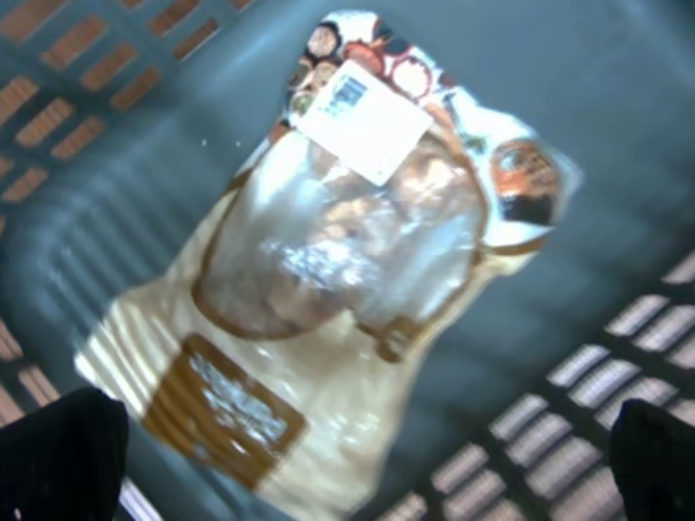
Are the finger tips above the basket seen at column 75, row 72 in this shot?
no
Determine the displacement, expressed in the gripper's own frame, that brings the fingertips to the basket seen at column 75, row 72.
11.9 cm to the left, 4.1 cm up and 14.6 cm forward
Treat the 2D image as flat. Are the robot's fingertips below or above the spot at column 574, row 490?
above
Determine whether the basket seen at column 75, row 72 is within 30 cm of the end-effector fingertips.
yes
